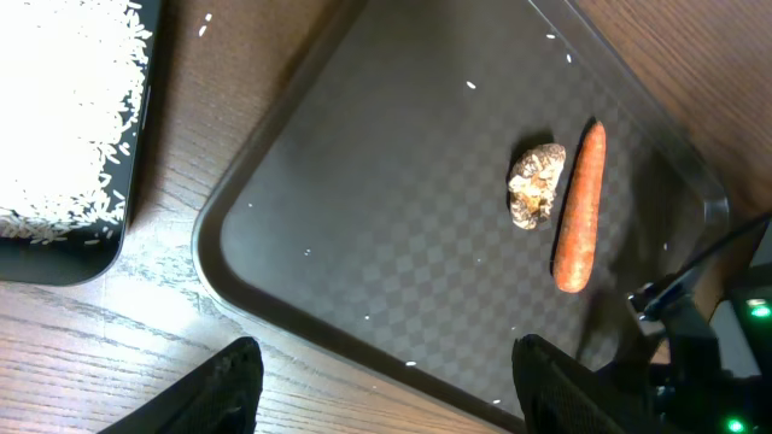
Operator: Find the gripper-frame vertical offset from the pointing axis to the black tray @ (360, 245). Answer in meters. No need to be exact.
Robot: 0.07 m down
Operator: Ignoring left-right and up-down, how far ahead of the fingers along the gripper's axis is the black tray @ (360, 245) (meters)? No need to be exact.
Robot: 0.17 m
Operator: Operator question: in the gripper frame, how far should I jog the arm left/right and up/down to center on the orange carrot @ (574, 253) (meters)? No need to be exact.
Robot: 0.15 m right and 0.10 m down
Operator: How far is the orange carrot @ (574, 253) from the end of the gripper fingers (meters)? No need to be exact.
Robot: 0.28 m
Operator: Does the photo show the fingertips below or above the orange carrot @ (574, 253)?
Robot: below
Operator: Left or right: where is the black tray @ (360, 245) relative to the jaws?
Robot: left
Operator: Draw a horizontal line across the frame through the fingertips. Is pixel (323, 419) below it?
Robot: yes
